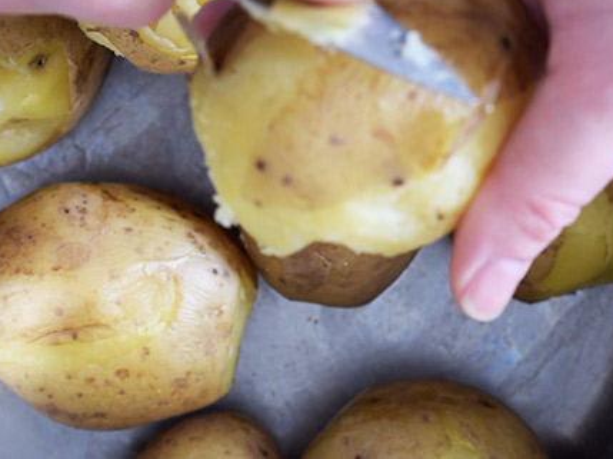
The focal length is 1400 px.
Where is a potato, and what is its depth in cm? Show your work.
Pixel: (365, 117)
Edge pixels: (216, 198), (536, 29)
Size in the image = sqrt((536 - 216)^2 + (198 - 29)^2) = 362 px
Real size: about 7.0 cm
Depth = focal length * real size / size in the image = 1400 * 7.0 / 362 = 27.1 cm
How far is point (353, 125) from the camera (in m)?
0.265
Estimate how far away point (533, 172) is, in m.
0.271
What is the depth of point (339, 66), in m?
0.266
